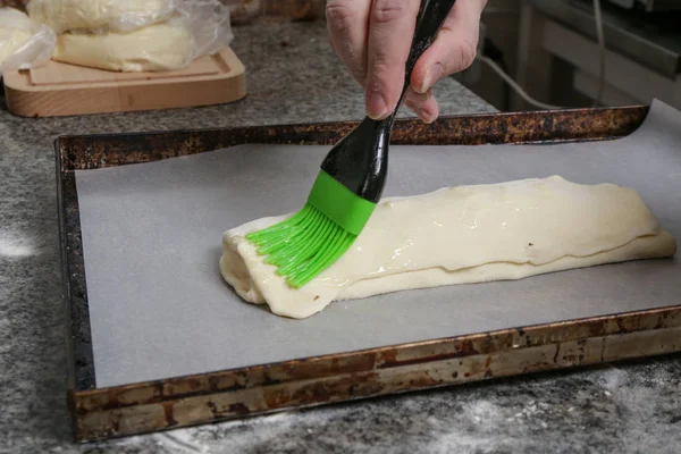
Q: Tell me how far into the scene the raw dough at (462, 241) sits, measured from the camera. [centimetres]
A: Its depth is about 80.9 cm.
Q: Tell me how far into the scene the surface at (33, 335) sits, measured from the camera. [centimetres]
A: Its depth is about 75.2 cm.
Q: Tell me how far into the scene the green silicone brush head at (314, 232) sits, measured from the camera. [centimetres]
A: Its depth is about 79.3 cm.
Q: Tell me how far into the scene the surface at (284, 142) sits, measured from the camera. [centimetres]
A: Its depth is about 94.1 cm.
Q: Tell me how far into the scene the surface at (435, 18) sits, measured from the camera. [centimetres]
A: Its depth is about 77.0 cm.
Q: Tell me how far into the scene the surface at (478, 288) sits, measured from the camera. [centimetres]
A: Its depth is about 79.0 cm.
